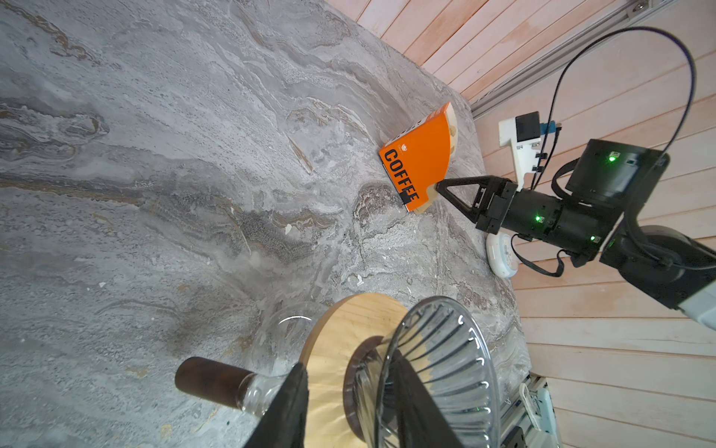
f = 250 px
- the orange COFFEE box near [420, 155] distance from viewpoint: 38.5 cm
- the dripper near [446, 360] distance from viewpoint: 17.7 cm
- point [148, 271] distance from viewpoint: 20.8 cm
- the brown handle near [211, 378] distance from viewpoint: 16.5 cm
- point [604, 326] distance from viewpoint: 56.9 cm
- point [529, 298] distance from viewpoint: 67.6 cm
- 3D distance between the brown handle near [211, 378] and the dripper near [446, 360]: 15.9 cm
